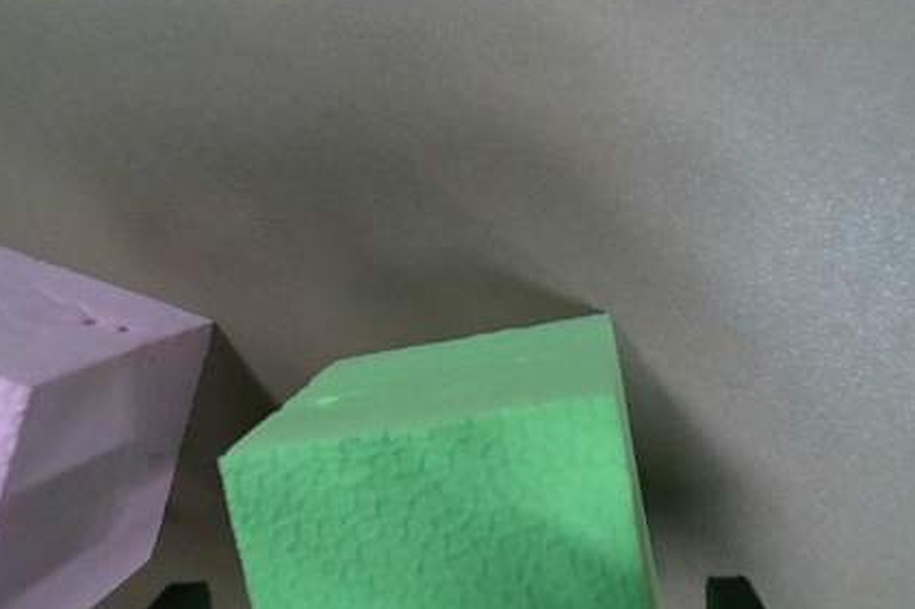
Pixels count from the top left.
Taking horizontal pixel position as a number rising toward the right, does the pink block located at (3,391) score higher than the green block located at (436,508)?
1: no
2: yes
1: no
To approach the pink block located at (3,391) from the side facing the green block located at (436,508), do I come in from the left or right, in the camera view?
1: left
2: right
2: right
After applying np.flipud to the image, which would appear higher, the pink block located at (3,391) or the green block located at (436,508)?
1: the pink block
2: the green block
2: the green block
